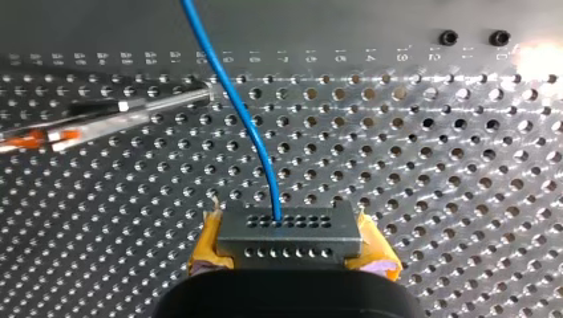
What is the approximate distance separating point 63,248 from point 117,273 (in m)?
0.057

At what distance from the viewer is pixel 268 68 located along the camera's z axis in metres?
0.282

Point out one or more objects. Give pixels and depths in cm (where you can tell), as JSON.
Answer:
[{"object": "grey rectangular connector", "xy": [288, 229], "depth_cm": 11.5}, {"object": "thin blue cable", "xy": [256, 141]}, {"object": "perforated metal table", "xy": [466, 164], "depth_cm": 27.5}, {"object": "orange-and-white clip", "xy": [100, 115]}]

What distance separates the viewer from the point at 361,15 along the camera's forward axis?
0.260 metres

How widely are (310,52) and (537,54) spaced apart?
14.1 centimetres

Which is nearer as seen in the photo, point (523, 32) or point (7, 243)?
point (523, 32)

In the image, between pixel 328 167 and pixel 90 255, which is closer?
pixel 328 167

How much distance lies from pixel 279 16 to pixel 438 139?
137 millimetres

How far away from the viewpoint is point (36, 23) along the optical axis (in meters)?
0.308

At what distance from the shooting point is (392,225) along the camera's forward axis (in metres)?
0.302

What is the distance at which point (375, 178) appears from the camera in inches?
11.43

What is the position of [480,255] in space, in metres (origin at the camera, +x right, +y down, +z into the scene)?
(0.143, 0.062, 0.292)

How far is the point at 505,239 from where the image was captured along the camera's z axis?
28.7 cm

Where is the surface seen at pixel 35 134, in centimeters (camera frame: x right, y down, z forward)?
(-9.2, -1.3, 14.8)

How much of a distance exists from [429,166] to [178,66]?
19.5 cm

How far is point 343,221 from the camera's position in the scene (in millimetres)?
118

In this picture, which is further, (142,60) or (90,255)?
(90,255)

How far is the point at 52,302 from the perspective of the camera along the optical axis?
15.57 inches
